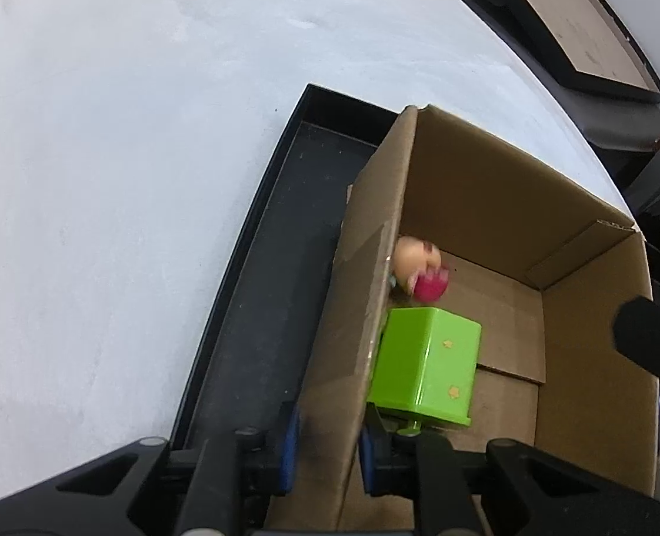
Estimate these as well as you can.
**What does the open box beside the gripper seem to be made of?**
Brown cardboard

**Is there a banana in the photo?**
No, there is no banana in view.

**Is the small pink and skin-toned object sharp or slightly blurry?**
Slightly blurry

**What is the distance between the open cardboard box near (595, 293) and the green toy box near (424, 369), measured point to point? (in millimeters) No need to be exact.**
121 mm

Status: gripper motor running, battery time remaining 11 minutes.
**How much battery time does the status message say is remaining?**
11 minutes

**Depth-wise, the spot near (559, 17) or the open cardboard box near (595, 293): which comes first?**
The open cardboard box

